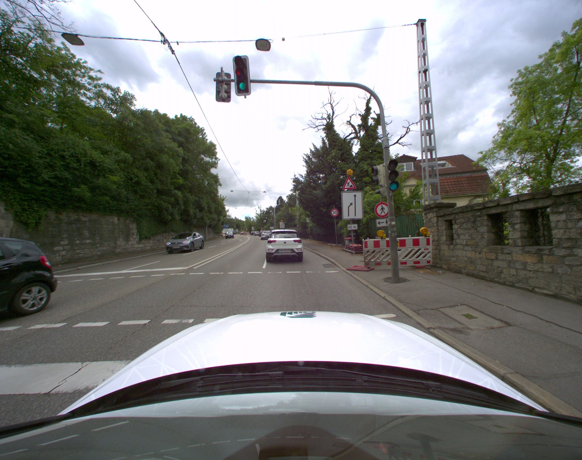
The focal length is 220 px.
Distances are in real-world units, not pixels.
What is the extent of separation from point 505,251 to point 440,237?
200 cm

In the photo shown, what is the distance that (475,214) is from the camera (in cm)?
547

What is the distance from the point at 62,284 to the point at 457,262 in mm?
9772

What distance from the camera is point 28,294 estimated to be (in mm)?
4267

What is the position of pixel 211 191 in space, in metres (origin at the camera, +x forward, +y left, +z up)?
(35.91, 13.77, 5.99)

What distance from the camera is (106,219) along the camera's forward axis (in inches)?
577

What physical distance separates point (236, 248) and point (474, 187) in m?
22.8

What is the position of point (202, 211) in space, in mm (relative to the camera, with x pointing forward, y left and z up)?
(31461, 13428, 2438)

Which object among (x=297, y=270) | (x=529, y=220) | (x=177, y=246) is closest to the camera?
(x=529, y=220)

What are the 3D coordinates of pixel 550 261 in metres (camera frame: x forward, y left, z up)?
(3.88, -4.56, -0.57)

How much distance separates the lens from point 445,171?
22.1m

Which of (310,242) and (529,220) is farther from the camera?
(310,242)

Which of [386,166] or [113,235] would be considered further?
[113,235]

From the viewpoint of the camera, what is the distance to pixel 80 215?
1276cm

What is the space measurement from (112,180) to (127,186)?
10.5ft

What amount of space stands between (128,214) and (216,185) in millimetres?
24727

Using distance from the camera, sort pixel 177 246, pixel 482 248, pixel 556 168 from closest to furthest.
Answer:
pixel 482 248, pixel 556 168, pixel 177 246

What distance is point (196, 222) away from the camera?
3048cm

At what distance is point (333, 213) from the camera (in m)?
16.6

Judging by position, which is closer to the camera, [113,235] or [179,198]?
[113,235]

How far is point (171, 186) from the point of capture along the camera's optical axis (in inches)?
870

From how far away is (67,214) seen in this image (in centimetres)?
1176

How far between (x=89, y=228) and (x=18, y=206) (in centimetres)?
394
